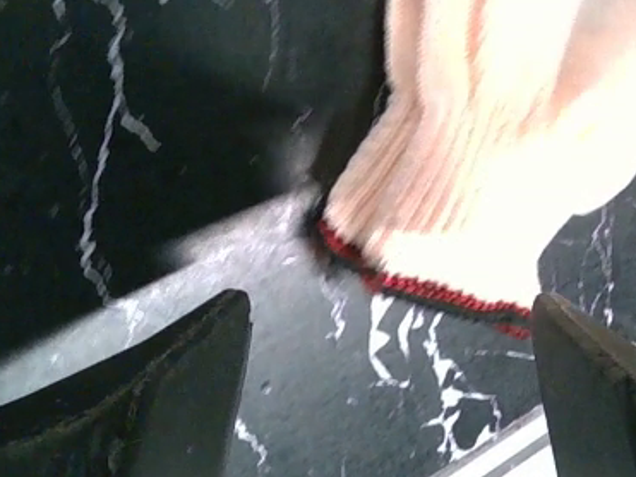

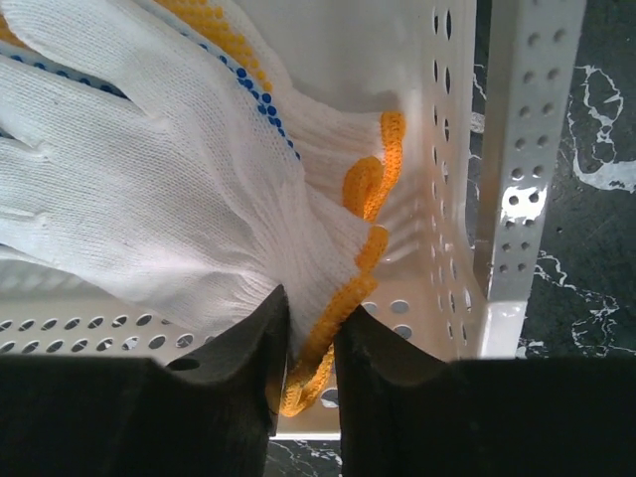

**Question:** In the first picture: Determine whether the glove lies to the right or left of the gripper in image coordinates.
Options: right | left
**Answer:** right

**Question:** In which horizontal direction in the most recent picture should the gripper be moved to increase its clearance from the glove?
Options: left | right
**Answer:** right

